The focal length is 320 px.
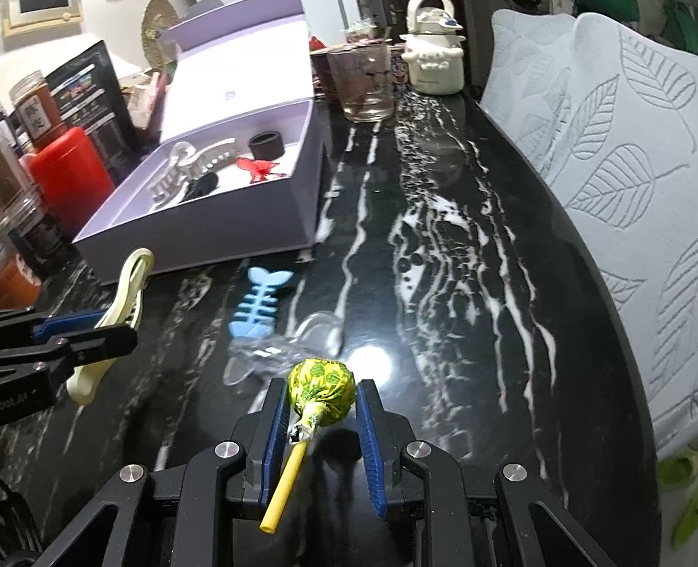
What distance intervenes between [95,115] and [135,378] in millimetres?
442

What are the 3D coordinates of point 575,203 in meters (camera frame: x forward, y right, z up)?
(0.308, 0.273, 0.099)

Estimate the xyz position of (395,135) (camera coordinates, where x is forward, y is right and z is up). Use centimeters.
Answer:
(36.2, 5.9, 18.2)

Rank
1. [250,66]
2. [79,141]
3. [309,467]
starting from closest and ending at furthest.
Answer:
[309,467]
[79,141]
[250,66]

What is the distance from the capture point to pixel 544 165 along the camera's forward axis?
1.203 ft

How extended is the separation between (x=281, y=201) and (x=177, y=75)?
1.333 ft

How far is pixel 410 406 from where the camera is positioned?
142 millimetres

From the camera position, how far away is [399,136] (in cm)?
35.7

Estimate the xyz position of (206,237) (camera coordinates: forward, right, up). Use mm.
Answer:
(221, -106, 36)

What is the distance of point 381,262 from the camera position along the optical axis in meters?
0.211

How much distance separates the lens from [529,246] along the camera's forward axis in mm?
203

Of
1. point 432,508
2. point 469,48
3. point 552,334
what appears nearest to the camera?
point 432,508

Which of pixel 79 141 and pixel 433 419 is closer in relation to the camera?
pixel 433 419

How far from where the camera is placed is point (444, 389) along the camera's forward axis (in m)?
0.145

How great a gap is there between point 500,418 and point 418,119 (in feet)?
1.293

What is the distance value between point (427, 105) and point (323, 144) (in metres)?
0.205

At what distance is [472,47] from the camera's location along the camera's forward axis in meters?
2.664

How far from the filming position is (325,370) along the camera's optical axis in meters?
0.110

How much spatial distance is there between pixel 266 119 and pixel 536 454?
415mm

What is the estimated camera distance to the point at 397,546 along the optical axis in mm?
97

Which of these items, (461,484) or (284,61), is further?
(284,61)

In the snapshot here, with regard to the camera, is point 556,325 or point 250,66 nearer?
point 556,325

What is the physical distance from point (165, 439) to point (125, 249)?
0.168 m
